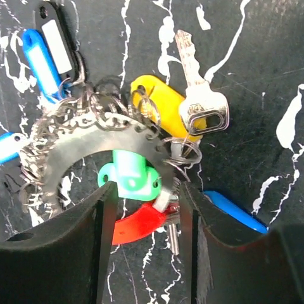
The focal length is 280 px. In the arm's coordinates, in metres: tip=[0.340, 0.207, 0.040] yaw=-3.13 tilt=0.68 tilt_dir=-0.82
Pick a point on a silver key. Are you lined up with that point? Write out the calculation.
Silver key: pixel (199, 95)
Spot straight below the gripper: (164, 172)
Error right in the image ≈ 0.019 m
Error up in the image ≈ 0.048 m
Image right, in the arm's axes = (cos(yaw), sin(yaw)) = (cos(-3.13), sin(-3.13)) = (-1.000, -0.012)
Image up, in the arm's axes = (-sin(yaw), cos(yaw)) = (0.012, -1.000)
Move = error right × image right + error up × image up = 0.019 × (-1.000, -0.012) + 0.048 × (0.012, -1.000) = (-0.018, -0.048) m
Goal = tip + move = (0.340, 0.207) + (-0.018, -0.048) = (0.322, 0.159) m
Length of the move = √((-0.018)² + (-0.048)²) = 0.051 m
Lined up (within 0.02 m)? 0.051 ≥ 0.02, so no
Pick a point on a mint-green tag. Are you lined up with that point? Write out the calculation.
Mint-green tag: pixel (130, 178)
Spot straight below the gripper: (164, 172)
Error right in the image ≈ -0.020 m
Error up in the image ≈ -0.006 m
Image right, in the arm's axes = (cos(yaw), sin(yaw)) = (cos(-3.13), sin(-3.13)) = (-1.000, -0.012)
Image up, in the arm's axes = (-sin(yaw), cos(yaw)) = (0.012, -1.000)
Move = error right × image right + error up × image up = -0.020 × (-1.000, -0.012) + (-0.006) × (0.012, -1.000) = (0.020, 0.006) m
Goal = tip + move = (0.340, 0.207) + (0.020, 0.006) = (0.360, 0.213) m
Length of the move = √(0.020² + 0.006²) = 0.021 m
Lined up (within 0.02 m)? 0.021 ≥ 0.02, so no
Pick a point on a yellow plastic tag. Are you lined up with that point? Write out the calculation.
Yellow plastic tag: pixel (161, 102)
Spot straight below the gripper: (164, 172)
Error right in the image ≈ -0.003 m
Error up in the image ≈ 0.042 m
Image right, in the arm's axes = (cos(yaw), sin(yaw)) = (cos(-3.13), sin(-3.13)) = (-1.000, -0.012)
Image up, in the arm's axes = (-sin(yaw), cos(yaw)) = (0.012, -1.000)
Move = error right × image right + error up × image up = -0.003 × (-1.000, -0.012) + 0.042 × (0.012, -1.000) = (0.004, -0.042) m
Goal = tip + move = (0.340, 0.207) + (0.004, -0.042) = (0.344, 0.165) m
Length of the move = √(0.004² + (-0.042)²) = 0.042 m
Lined up (within 0.02 m)? 0.042 ≥ 0.02, so no
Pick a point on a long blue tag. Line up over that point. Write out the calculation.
Long blue tag: pixel (41, 60)
Spot straight below the gripper: (164, 172)
Error right in the image ≈ -0.086 m
Error up in the image ≈ 0.063 m
Image right, in the arm's axes = (cos(yaw), sin(yaw)) = (cos(-3.13), sin(-3.13)) = (-1.000, -0.012)
Image up, in the arm's axes = (-sin(yaw), cos(yaw)) = (0.012, -1.000)
Move = error right × image right + error up × image up = -0.086 × (-1.000, -0.012) + 0.063 × (0.012, -1.000) = (0.087, -0.062) m
Goal = tip + move = (0.340, 0.207) + (0.087, -0.062) = (0.427, 0.145) m
Length of the move = √(0.087² + (-0.062)²) = 0.107 m
Already lined up (within 0.02 m)? 0.107 ≥ 0.02, so no
